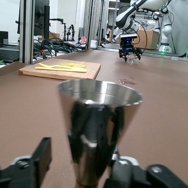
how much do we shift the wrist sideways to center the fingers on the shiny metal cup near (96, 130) Right 1.4 centimeters.
